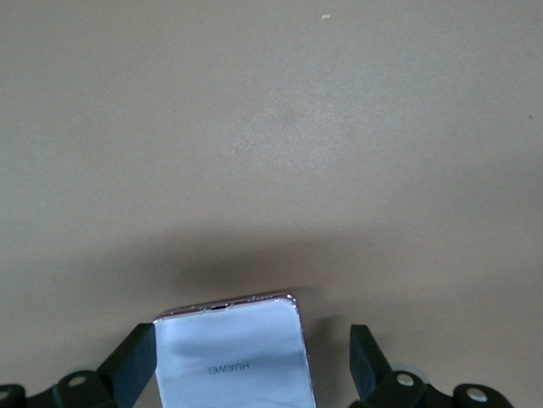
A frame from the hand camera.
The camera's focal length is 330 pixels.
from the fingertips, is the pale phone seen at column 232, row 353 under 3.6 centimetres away Yes
